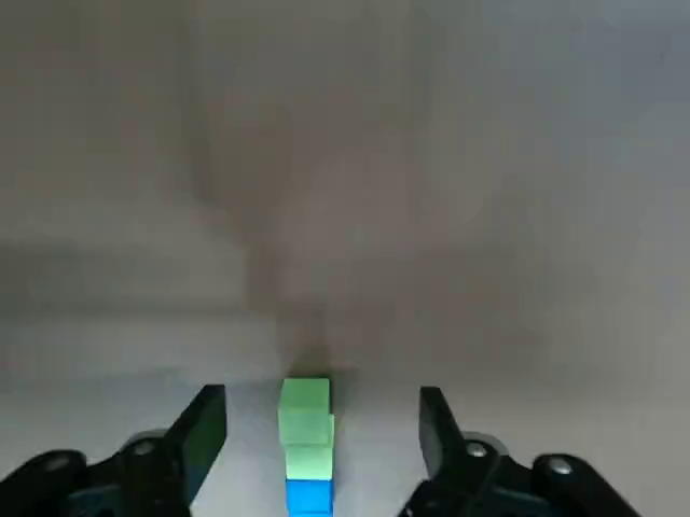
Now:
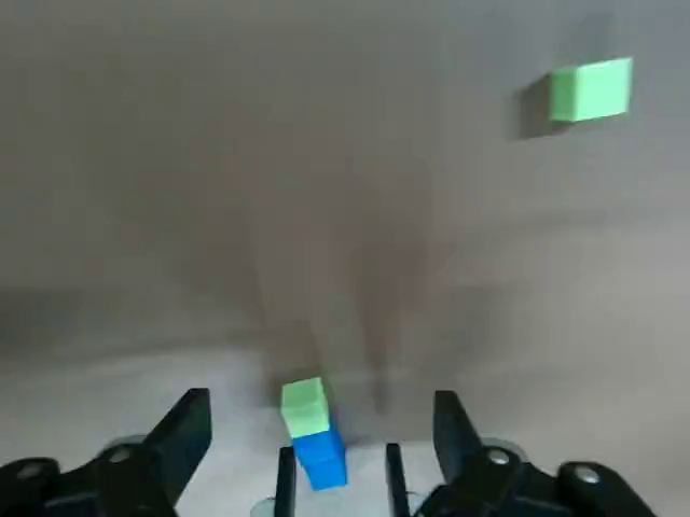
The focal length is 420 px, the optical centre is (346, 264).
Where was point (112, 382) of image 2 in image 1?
[121, 400]
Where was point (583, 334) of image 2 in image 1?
[663, 397]
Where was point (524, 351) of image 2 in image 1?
[593, 409]
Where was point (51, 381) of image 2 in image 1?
[50, 392]
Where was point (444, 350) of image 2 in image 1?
[504, 400]
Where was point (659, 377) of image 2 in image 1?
out of view
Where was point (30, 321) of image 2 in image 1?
[34, 322]
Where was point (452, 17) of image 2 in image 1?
[581, 16]
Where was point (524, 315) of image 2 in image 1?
[600, 369]
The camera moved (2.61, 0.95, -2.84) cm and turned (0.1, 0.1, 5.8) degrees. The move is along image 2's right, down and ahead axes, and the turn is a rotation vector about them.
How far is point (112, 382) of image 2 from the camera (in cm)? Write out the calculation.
Same point in image 1: (121, 400)
Lens distortion: small
With the camera's turn undone = (121, 400) rotated by (-0.1, -0.1, -5.8) degrees = (135, 423)
Parallax in y = 423 - 382 = 41 px
Pixels from centre = 423 - 264 = 159 px
Depth = (focal length * move down - pixels from centre * move ahead) / parallax = (420 * 0.95 - 159 * (-2.84)) / 41 = (399 - (-451.56)) / 41 = 850.56 / 41 = 20.7 cm
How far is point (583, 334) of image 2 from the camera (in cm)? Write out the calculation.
Same point in image 1: (663, 397)
Lens distortion: small
With the camera's turn undone = (663, 397) rotated by (-0.1, -0.1, -5.8) degrees = (674, 365)
Parallax in x = 674 - 583 = 91 px
Pixels from centre = 674 - 346 = 328 px
Depth = (focal length * move right - pixels from centre * move ahead) / parallax = (420 * 2.61 - 328 * (-2.84)) / 91 = (1096.2 - (-931.52)) / 91 = 2027.72 / 91 = 22.3 cm
